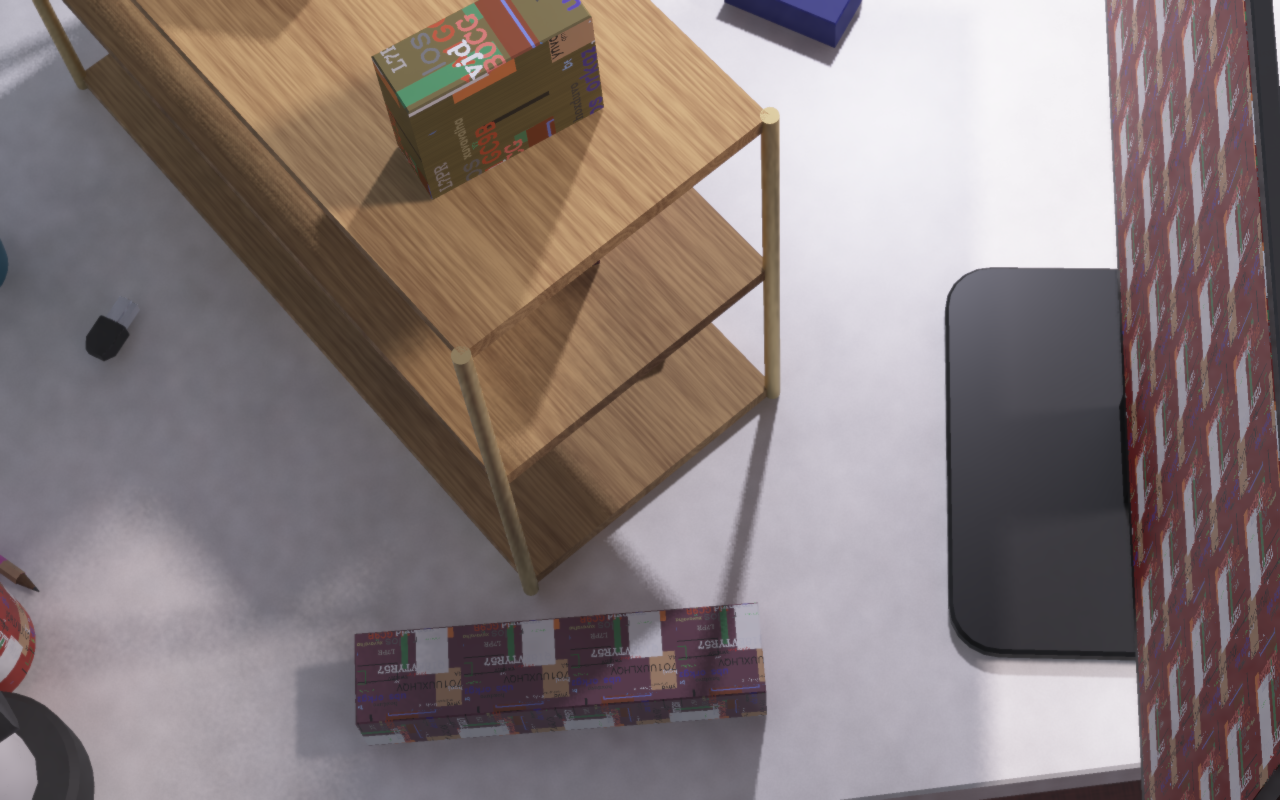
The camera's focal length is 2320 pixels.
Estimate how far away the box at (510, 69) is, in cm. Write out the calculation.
True size ≈ 9.3 cm
Edge pixels: (394, 132), (592, 26)
Apparent size = √((592 − 394)² + (132 − 26)²) = 225 px
Depth = focal length × true size ÷ apparent size = 2320 × 9.3 ÷ 225 = 95.9 cm
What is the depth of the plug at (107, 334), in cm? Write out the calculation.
True size ≈ 3.7 cm
Edge pixels: (94, 356), (130, 301)
Apparent size = √((130 − 94)² + (356 − 301)²) = 66 px
Depth = focal length × true size ÷ apparent size = 2320 × 3.7 ÷ 66 = 130.1 cm
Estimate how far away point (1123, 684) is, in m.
1.173
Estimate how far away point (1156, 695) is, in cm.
101.9
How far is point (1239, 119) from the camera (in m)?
0.846
